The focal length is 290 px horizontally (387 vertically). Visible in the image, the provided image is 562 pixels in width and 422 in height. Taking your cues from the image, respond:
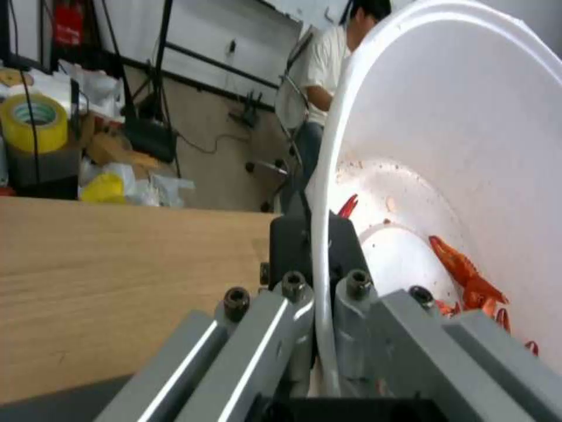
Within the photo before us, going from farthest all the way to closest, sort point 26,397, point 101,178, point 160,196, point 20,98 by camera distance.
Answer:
point 160,196
point 101,178
point 20,98
point 26,397

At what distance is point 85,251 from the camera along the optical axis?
0.475m

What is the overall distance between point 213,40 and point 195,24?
0.675ft

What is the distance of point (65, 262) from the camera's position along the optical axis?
450 mm

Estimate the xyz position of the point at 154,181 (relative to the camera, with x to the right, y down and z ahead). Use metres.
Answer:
(-0.765, -0.140, 1.729)

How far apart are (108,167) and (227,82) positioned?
5.820ft

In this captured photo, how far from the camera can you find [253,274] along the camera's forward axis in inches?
24.56

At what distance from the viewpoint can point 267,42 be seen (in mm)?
2969

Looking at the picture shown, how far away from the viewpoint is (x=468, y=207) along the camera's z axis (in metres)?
0.228

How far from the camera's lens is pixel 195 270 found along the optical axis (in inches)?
22.06

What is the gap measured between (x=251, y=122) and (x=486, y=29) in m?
2.954

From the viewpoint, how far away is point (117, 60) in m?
2.114

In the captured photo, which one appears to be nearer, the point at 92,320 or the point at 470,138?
the point at 470,138

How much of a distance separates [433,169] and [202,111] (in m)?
2.730

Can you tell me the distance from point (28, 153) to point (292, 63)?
1738mm

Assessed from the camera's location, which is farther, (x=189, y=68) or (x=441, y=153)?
(x=189, y=68)

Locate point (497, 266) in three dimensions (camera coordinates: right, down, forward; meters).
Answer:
(0.168, 0.032, 0.217)

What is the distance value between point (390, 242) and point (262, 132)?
295.5cm

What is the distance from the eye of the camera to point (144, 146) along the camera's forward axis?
6.058ft

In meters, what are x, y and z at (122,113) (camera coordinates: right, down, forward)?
(-1.000, -0.470, 1.801)

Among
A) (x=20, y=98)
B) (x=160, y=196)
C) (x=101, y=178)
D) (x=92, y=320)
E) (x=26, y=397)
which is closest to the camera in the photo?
(x=26, y=397)

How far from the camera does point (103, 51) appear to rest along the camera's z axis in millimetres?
2122
